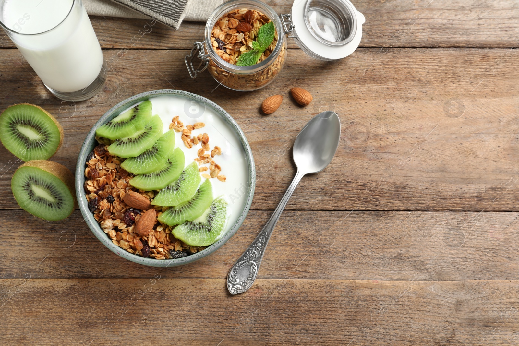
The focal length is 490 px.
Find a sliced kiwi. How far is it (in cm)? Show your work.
Pixel: (44, 189)
Edge pixels: (16, 169), (74, 209)
Size in the image = √((74 − 16)² + (209 − 169)²) = 70 px
Physical size ≈ 5.4 cm
Distance from the camera = focal length × physical size ÷ size in the image = 490 × 5.4 ÷ 70 = 37.8 cm
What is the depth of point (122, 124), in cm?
36.6
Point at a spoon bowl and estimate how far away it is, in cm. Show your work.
Pixel: (317, 142)
Edge pixels: (301, 172), (333, 112)
Size in the image = √((333 − 301)² + (172 − 112)²) = 68 px
Physical size ≈ 5.7 cm
Distance from the camera = focal length × physical size ÷ size in the image = 490 × 5.7 ÷ 68 = 41.1 cm
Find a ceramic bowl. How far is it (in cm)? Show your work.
Pixel: (90, 147)
Edge pixels: (80, 208), (249, 147)
Size in the image = √((249 − 80)² + (208 − 147)²) = 180 px
Physical size ≈ 13.5 cm
Distance from the camera = focal length × physical size ÷ size in the image = 490 × 13.5 ÷ 180 = 36.8 cm
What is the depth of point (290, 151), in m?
0.41
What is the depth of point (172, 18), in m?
0.40
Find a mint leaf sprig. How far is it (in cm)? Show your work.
Pixel: (258, 45)
Edge pixels: (243, 65), (273, 22)
Size in the image = √((273 − 243)² + (65 − 22)²) = 52 px
Physical size ≈ 4.1 cm
Distance from the camera = focal length × physical size ÷ size in the image = 490 × 4.1 ÷ 52 = 38.6 cm
